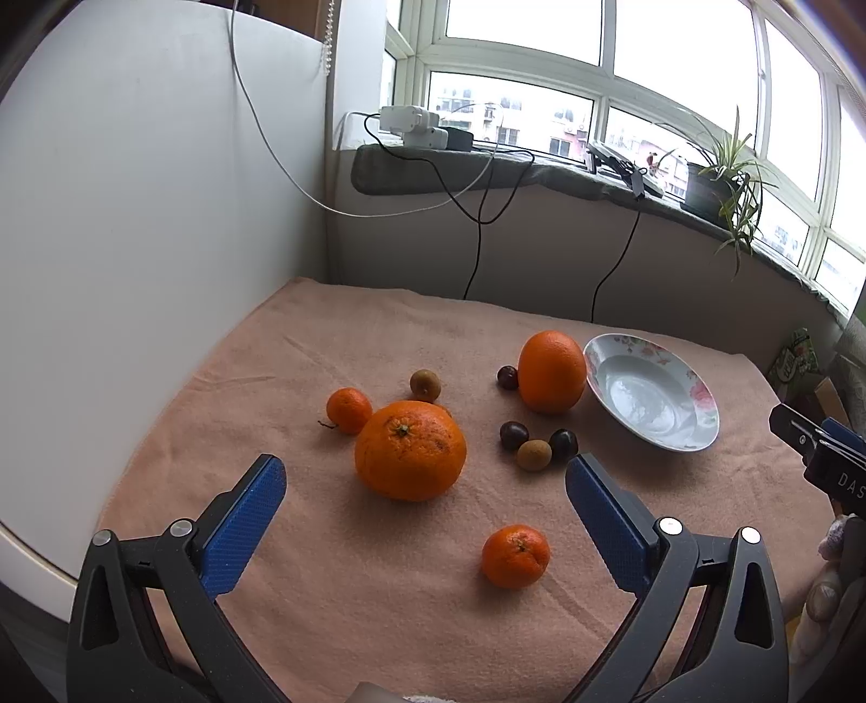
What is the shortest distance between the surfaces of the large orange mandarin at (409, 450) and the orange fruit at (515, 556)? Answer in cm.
approximately 4.3 centimeters

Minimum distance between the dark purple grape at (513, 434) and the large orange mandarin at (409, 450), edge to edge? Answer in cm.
approximately 5.1 centimeters

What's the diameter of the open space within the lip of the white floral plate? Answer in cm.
approximately 16.0 centimeters

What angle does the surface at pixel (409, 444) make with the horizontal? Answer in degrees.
approximately 14 degrees

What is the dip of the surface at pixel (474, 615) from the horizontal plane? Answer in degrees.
approximately 0 degrees

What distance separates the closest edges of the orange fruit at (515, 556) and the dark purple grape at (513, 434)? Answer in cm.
approximately 8.3 centimeters

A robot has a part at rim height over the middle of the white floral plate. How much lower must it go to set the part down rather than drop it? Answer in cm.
approximately 2.7 centimeters

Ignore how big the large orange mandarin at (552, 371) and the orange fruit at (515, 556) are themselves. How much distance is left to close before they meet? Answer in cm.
approximately 12.1 centimeters

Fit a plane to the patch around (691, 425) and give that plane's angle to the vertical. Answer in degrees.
approximately 58 degrees

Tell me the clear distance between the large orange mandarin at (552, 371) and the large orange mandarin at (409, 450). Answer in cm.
approximately 9.0 centimeters

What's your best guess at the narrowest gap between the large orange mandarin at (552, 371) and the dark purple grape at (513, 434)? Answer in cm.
approximately 2.6 centimeters

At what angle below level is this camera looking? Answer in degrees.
approximately 36 degrees

